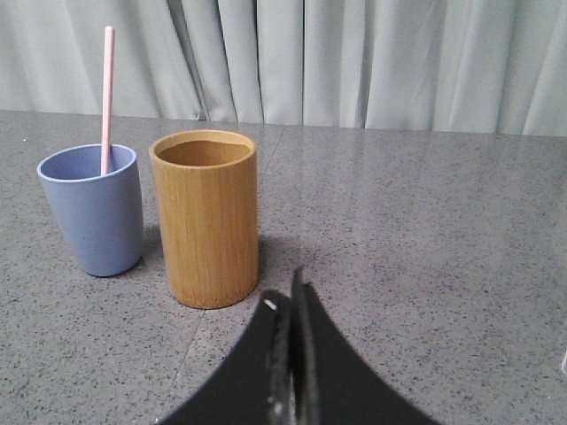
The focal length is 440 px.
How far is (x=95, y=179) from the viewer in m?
0.347

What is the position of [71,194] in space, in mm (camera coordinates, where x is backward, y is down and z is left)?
(-349, -6, 166)

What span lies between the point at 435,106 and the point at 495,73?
9.9cm

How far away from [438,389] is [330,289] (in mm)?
119

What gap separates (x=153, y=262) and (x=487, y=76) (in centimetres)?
58.1

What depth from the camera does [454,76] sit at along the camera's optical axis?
27.70 inches

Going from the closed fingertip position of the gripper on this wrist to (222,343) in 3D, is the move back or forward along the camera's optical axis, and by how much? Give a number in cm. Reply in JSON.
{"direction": "forward", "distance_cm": 21.8}

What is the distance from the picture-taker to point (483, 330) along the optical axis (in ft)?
1.134

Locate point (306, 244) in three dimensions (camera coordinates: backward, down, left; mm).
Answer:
(-449, 44, -27)

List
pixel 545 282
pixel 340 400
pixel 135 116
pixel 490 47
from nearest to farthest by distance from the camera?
1. pixel 340 400
2. pixel 545 282
3. pixel 490 47
4. pixel 135 116

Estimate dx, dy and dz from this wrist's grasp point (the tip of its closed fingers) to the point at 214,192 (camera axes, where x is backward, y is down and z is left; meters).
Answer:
(-0.201, -0.039, 0.051)

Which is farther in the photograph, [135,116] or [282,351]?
[135,116]

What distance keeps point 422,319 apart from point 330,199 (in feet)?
0.689

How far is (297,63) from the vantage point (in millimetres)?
724

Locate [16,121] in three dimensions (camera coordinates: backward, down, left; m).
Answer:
(-0.790, -0.145, 0.474)

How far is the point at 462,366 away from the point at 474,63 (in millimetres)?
524

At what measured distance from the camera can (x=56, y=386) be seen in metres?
0.302

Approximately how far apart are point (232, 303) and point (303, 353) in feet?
0.971

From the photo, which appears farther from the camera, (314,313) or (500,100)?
(500,100)

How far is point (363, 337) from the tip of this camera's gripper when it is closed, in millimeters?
242

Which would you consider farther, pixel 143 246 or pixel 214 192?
pixel 143 246

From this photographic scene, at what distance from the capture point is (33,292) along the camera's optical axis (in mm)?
387

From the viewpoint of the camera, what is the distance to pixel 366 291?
38.5 cm

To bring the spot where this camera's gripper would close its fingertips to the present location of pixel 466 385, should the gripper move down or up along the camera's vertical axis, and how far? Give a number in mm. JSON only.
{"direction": "down", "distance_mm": 94}

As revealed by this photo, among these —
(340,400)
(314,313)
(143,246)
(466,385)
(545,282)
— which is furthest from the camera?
(143,246)

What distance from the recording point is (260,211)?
511 millimetres

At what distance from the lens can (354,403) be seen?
6.5 cm
